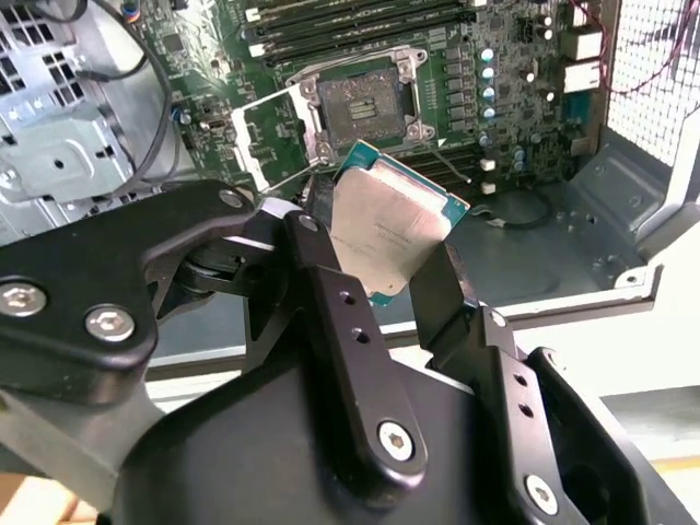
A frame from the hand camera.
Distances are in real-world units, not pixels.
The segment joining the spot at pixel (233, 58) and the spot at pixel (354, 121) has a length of 0.098 meters.
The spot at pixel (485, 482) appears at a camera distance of 0.072 meters.
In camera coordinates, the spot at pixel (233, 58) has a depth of 0.308 meters.
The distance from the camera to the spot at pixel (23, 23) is 0.280 meters.
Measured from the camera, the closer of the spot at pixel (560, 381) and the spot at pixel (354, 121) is the spot at pixel (560, 381).
